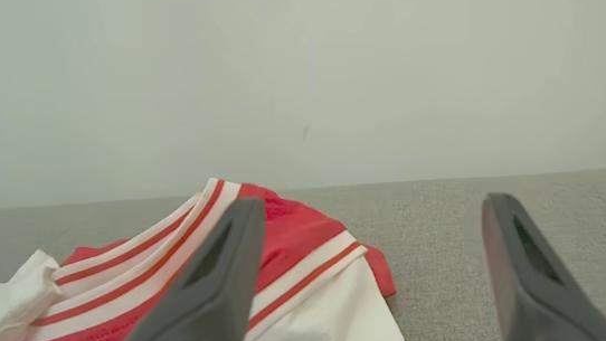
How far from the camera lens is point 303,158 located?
640 mm

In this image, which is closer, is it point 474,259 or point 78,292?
point 78,292

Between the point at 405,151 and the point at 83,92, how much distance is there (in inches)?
14.52

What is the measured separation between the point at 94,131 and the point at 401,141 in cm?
35.6

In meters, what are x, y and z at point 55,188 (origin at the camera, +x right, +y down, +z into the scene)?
(-0.297, 0.021, 0.722)

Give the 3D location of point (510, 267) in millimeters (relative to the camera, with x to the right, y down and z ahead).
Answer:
(33, 16, 85)

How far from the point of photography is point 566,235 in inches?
13.53

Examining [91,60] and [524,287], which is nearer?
[524,287]

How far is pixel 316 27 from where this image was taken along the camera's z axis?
22.66 inches

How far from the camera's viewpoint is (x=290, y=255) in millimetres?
273

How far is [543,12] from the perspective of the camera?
521 millimetres

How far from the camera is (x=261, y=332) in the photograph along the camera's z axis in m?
0.257

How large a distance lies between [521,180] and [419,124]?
0.177m

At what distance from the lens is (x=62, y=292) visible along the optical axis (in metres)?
0.258

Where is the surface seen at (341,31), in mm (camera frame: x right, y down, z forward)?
(40, -145, 572)

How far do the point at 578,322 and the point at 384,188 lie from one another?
0.388 metres

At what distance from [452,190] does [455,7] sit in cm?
21.2

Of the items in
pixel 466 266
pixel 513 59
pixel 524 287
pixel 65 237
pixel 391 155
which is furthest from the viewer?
pixel 391 155

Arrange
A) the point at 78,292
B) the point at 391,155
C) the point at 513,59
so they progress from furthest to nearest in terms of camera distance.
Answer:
the point at 391,155 > the point at 513,59 > the point at 78,292

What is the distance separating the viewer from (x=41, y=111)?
26.83 inches

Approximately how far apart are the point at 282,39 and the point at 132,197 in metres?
0.275

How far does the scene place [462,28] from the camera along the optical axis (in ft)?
1.787

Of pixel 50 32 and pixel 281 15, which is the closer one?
pixel 281 15
